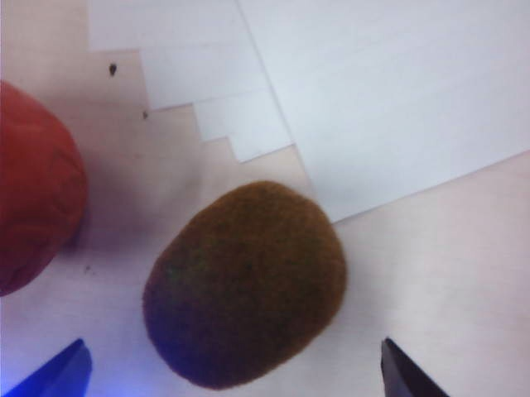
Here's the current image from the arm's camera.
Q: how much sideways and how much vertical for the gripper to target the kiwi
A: right: 0.1 inches / up: 0.2 inches
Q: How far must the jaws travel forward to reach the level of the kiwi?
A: 0.6 inches
